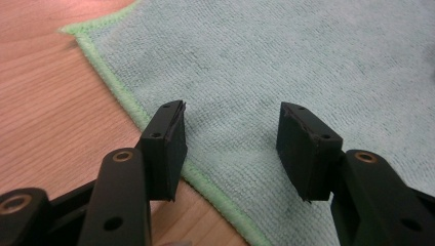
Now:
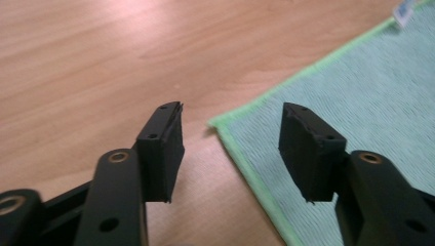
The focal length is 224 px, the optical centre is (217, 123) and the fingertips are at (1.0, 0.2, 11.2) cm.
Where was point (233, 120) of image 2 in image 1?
[96, 27]
